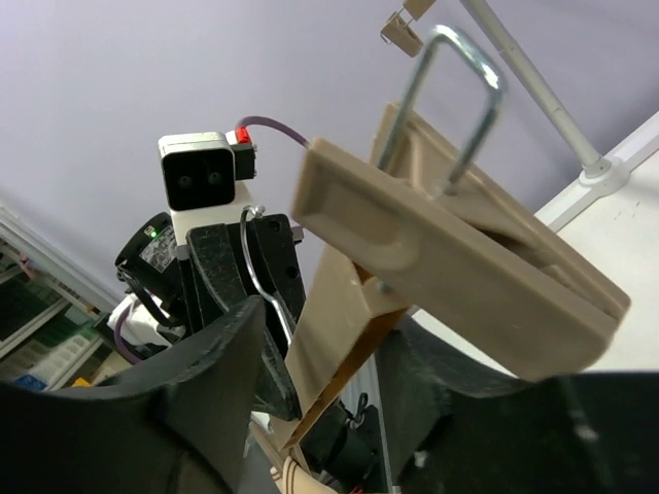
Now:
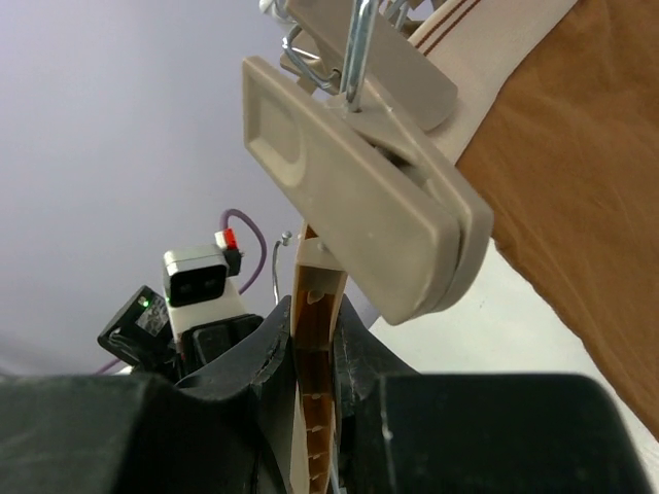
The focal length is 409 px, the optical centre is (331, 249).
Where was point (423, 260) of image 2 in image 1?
moved
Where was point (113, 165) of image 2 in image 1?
[201, 83]
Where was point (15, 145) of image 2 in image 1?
[111, 53]
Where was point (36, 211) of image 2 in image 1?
[125, 124]
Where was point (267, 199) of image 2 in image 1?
[352, 137]
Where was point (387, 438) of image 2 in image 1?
on the gripper
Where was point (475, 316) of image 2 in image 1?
hidden
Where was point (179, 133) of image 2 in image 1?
[270, 54]
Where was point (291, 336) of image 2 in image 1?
on the gripper
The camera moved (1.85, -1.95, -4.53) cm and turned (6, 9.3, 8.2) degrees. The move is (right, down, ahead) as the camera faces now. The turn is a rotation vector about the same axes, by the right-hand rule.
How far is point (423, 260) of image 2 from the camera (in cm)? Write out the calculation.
Match in image 1: it moved, so can't triangulate
Depth ≈ 6.2 cm
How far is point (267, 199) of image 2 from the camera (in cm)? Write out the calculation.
Match in image 1: (352, 137)
Lens distortion: small
With the camera's turn undone = (352, 137) rotated by (-6, -9.3, -8.2) degrees = (273, 184)
Parallax in y = 184 - 199 = -15 px
Pixels from centre = 184 - 249 = -65 px
Depth = (focal length · move down - pixels from centre · move ahead) / parallax = (409 · (-1.95) - (-65) · (-4.53)) / (-15) = (-797.55 - 294.45) / (-15) = -1092 / (-15) = 72.8 cm
